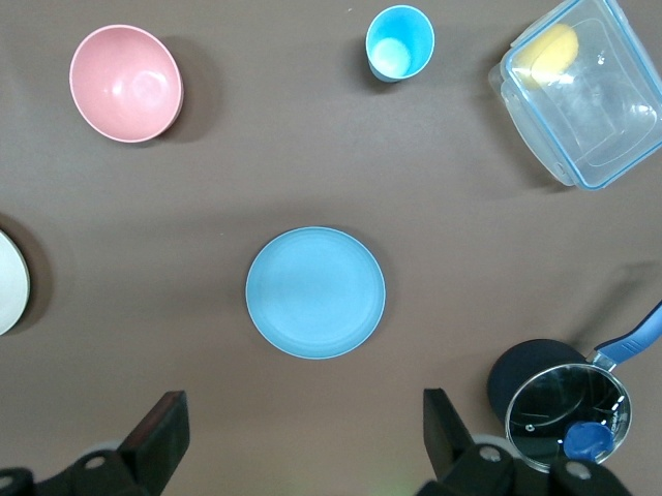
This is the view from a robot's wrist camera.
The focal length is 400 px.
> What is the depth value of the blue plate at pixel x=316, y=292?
Maybe 594 millimetres.
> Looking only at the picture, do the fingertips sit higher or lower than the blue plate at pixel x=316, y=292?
The fingertips are lower in the picture.
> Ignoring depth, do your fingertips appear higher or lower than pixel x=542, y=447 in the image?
In the image, the fingertips appear higher than pixel x=542, y=447.
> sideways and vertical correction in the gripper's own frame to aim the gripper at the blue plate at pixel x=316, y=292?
The gripper should go 11 millimetres left and 54 millimetres down.
